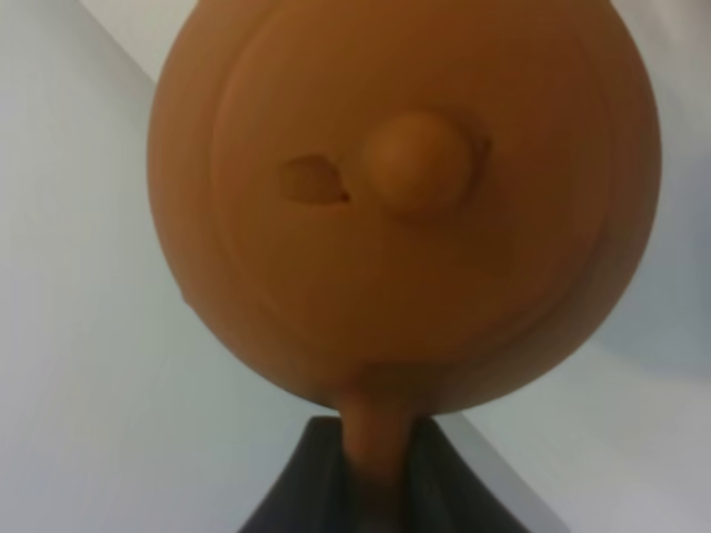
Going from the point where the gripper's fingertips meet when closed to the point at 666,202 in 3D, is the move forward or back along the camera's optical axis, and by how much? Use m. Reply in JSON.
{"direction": "forward", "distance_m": 0.058}

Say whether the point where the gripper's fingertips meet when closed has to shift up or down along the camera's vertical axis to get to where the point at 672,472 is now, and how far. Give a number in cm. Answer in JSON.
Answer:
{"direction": "down", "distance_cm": 4.3}

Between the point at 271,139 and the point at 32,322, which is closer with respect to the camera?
the point at 271,139

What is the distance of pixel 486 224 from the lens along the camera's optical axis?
0.09m

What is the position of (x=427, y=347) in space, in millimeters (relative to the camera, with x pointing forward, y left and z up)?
(95, -9, -11)

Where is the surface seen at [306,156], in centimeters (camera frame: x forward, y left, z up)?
(8.8, 0.7, 1.5)

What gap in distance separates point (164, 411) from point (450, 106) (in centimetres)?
26.4

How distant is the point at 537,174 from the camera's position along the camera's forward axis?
0.297ft

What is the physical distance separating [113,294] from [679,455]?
24.3 centimetres

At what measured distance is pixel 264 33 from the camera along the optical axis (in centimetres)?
8.7

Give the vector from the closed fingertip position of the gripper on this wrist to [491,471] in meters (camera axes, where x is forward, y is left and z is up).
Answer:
(0.217, -0.062, -0.071)

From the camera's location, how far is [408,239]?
9.0cm

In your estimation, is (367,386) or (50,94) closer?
(367,386)

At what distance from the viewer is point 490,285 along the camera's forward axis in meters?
0.09

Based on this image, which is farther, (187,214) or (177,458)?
(177,458)

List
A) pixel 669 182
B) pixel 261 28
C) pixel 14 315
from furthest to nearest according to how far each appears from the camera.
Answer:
pixel 14 315
pixel 669 182
pixel 261 28

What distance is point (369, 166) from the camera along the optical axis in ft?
0.28

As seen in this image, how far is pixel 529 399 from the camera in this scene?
0.28 m

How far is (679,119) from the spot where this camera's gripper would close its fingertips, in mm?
107

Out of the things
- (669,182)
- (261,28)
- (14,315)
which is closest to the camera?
(261,28)

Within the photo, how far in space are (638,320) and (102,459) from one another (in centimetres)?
23.5

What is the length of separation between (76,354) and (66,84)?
12.5cm

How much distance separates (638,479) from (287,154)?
233mm

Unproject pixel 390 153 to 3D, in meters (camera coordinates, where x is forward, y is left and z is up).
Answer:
(0.085, -0.004, 0.015)

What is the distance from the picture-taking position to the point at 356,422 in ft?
0.33

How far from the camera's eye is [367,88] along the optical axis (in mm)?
85
